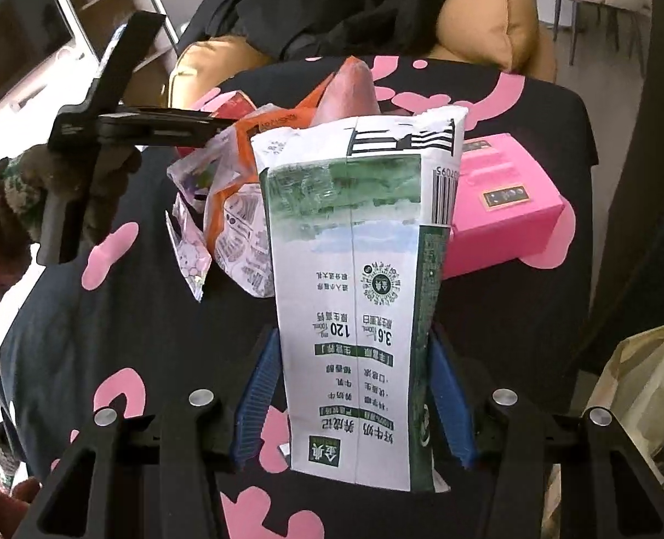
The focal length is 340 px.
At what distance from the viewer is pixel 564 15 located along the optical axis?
1.383 metres

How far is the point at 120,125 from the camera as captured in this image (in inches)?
7.07

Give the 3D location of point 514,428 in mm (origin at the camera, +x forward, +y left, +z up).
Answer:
(62, -40, -37)

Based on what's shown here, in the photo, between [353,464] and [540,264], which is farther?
[540,264]

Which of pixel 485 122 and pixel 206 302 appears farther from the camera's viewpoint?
pixel 485 122

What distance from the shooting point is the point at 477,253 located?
0.178 meters

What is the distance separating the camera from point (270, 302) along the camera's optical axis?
21.9cm

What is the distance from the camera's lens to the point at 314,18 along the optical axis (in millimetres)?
467

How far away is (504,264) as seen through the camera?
0.192 m

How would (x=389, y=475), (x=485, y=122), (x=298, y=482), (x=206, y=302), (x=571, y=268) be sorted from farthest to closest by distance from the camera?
(x=485, y=122)
(x=206, y=302)
(x=571, y=268)
(x=298, y=482)
(x=389, y=475)

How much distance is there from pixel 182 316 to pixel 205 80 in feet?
1.784

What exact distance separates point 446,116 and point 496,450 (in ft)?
0.331

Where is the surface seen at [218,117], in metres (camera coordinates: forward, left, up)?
(0.240, 0.092, 0.119)

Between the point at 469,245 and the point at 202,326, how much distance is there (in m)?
0.179

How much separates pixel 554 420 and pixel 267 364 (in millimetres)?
85

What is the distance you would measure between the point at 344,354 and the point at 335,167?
6.2cm

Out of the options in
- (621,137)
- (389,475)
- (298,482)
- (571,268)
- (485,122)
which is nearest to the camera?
(389,475)

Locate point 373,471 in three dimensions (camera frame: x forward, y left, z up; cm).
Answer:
(10.8, -1.4, -7.5)

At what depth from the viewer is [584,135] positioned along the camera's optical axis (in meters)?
0.240

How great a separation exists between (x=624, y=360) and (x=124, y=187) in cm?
38.8

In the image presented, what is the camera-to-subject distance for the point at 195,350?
0.696 feet

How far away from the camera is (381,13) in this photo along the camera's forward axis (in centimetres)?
44.5

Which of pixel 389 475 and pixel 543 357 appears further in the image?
pixel 543 357
